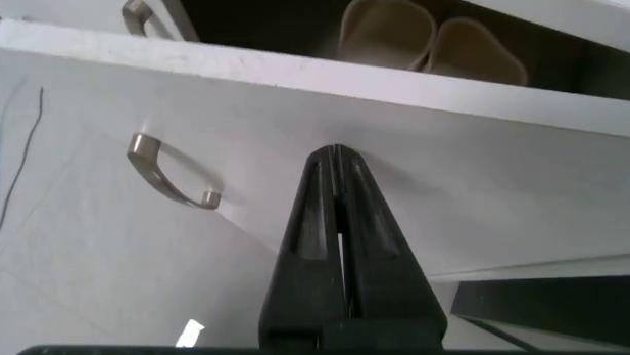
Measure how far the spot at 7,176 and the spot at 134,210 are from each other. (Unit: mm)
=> Approximately 465 millimeters.
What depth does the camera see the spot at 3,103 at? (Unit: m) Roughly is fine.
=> About 1.15 meters from the camera.
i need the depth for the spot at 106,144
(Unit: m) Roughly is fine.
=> It's 1.06 meters away.
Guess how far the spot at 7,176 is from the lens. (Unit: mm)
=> About 1061 millimeters from the camera.
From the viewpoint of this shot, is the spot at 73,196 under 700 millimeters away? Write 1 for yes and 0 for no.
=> 0
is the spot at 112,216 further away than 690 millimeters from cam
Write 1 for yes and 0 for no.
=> 1
